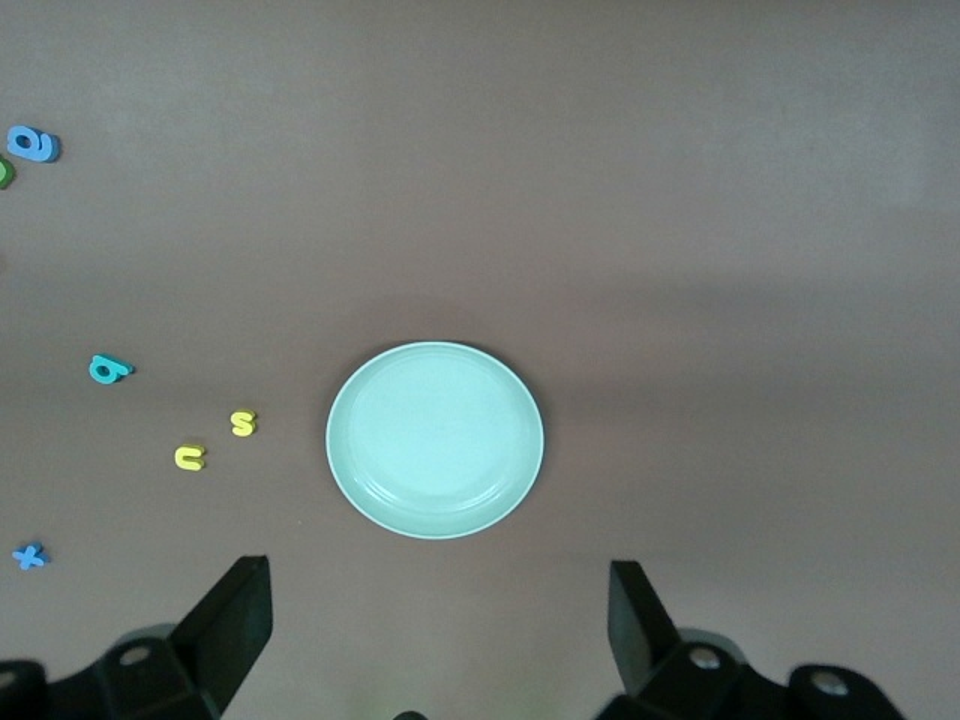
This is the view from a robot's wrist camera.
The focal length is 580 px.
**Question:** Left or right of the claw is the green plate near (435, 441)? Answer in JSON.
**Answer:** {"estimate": "left"}

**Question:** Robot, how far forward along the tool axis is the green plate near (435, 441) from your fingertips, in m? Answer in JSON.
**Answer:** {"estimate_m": 0.386}

